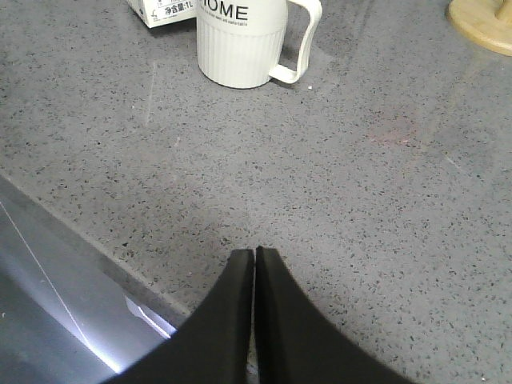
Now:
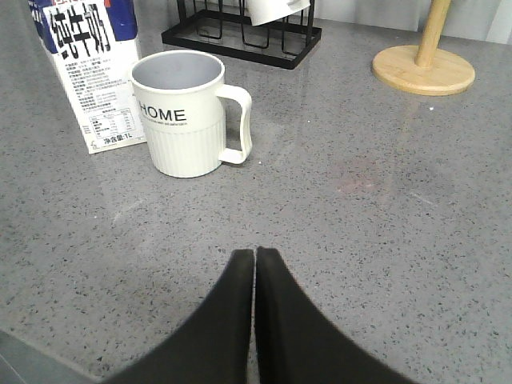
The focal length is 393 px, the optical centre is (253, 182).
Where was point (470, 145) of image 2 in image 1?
out of view
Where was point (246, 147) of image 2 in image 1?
[301, 66]
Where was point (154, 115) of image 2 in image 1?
[214, 8]
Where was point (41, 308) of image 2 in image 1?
[70, 184]
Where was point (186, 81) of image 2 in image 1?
out of view
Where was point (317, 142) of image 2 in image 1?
[374, 79]
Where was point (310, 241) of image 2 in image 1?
[351, 177]
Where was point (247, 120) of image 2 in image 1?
[312, 33]
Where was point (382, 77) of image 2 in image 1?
[456, 23]
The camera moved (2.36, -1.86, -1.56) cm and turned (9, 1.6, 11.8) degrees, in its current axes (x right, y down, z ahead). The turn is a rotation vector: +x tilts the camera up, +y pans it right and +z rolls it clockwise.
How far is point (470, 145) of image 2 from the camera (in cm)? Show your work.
Same point in image 1: out of view, so can't triangulate
Estimated depth ≈ 42.3 cm
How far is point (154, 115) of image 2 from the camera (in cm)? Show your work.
Same point in image 1: (214, 8)
Lens distortion: small
With the camera's turn undone = (214, 8) rotated by (-9, -1.6, -11.8) degrees = (178, 89)
Parallax in y = 89 - 115 = -26 px
Pixels from centre = 89 - 182 = -93 px
Depth = (focal length · move down - pixels from centre · move ahead) / parallax = (393 · (-1.86) - (-93) · (-1.56)) / (-26) = (-730.98 - 145.08) / (-26) = -876.06 / (-26) = 33.7 cm
